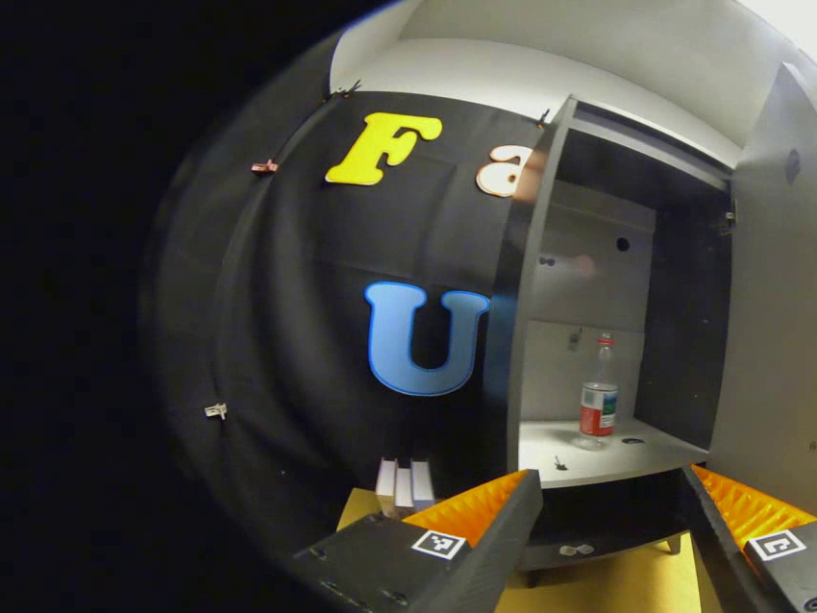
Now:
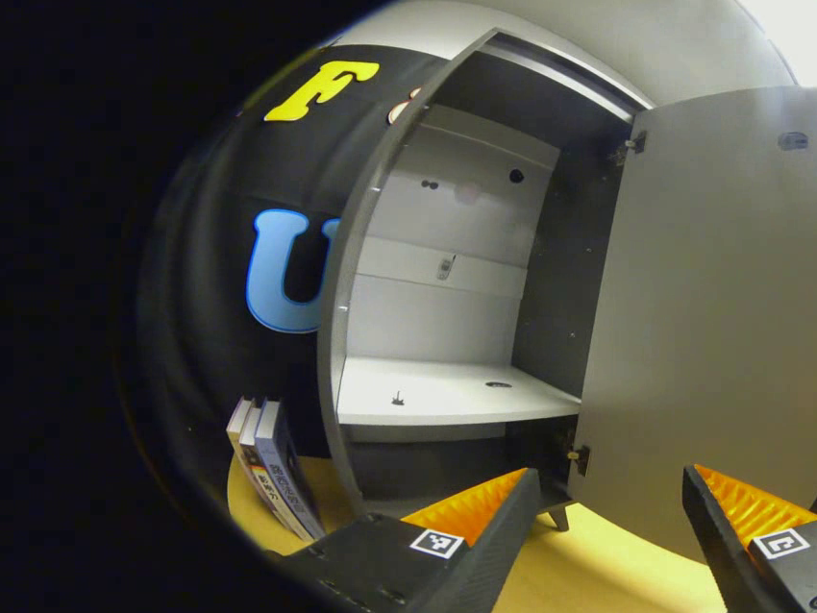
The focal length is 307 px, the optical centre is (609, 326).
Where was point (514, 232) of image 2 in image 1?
[628, 299]
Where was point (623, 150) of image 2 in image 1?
[725, 221]
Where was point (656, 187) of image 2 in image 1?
[762, 264]
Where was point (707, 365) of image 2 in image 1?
[816, 424]
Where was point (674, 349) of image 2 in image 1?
[789, 411]
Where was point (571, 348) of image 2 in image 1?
[697, 406]
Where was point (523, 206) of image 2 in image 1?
[633, 273]
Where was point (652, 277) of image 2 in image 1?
[768, 349]
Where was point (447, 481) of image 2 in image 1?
[583, 523]
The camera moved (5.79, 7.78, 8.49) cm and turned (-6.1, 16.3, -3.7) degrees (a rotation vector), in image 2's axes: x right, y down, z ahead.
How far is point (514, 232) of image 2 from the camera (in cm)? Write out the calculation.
Match in image 1: (628, 299)
Lens distortion: too large to triangulate
Depth by eye ≈ 62.5 cm
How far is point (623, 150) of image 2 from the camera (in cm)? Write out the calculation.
Match in image 1: (725, 221)
Lens distortion: too large to triangulate
Depth by eye ≈ 47.2 cm
